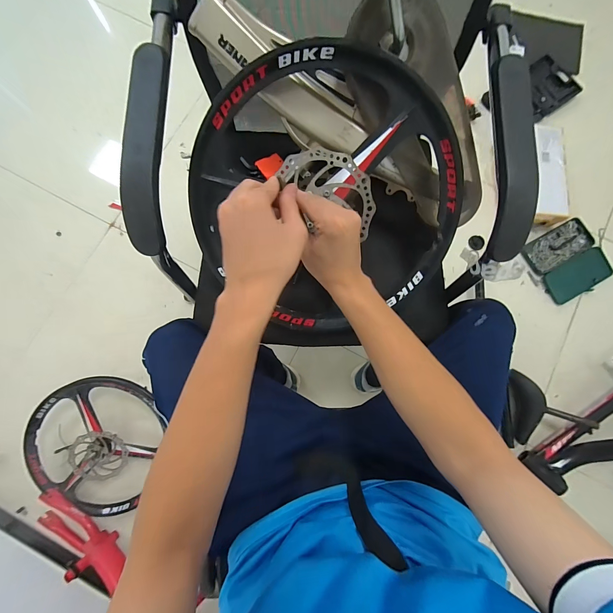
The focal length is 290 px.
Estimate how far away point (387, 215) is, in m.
0.40
